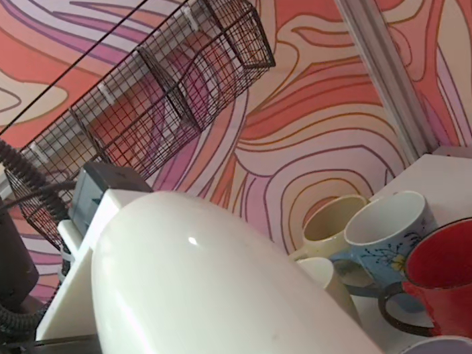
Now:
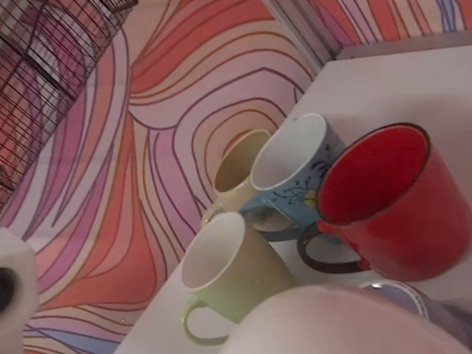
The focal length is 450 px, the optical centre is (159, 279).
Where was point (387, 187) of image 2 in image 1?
[470, 269]
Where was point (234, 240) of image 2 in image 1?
[319, 282]
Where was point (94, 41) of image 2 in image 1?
[222, 88]
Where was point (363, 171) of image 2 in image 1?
[450, 250]
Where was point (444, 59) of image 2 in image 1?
out of view
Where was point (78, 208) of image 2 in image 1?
hidden
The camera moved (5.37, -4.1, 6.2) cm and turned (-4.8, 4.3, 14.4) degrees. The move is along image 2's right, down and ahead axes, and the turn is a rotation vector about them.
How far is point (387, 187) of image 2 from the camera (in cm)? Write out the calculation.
In image 1: (470, 269)
Lens distortion: small, but non-square pixels can throw off triangulation
Depth by eye ≈ 37.8 cm
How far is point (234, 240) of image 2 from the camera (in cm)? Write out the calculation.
In image 1: (319, 282)
Lens distortion: small
With the camera's turn undone = (319, 282) rotated by (4.8, -4.3, -14.4) degrees = (274, 210)
Parallax in x = 274 − 234 = 40 px
Pixels from centre = 274 − 159 = 115 px
Depth = (focal length × move right − pixels from centre × move ahead) ÷ parallax = (450 × 5.37 − 115 × 6.2) ÷ 40 = (2416.5 − 713) ÷ 40 = 1703.5 ÷ 40 = 42.6 cm
